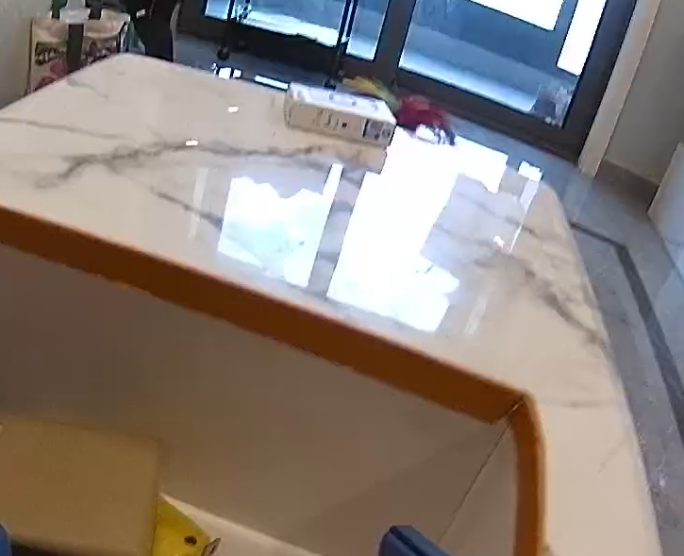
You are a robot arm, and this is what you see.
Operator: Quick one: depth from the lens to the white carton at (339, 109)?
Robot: 29.8 inches
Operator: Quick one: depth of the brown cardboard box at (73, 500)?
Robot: 7.2 inches
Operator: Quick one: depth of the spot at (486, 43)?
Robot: 109.7 inches
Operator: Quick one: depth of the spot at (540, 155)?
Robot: 105.1 inches
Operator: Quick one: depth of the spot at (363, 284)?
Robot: 20.0 inches
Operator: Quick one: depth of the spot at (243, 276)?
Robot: 18.6 inches
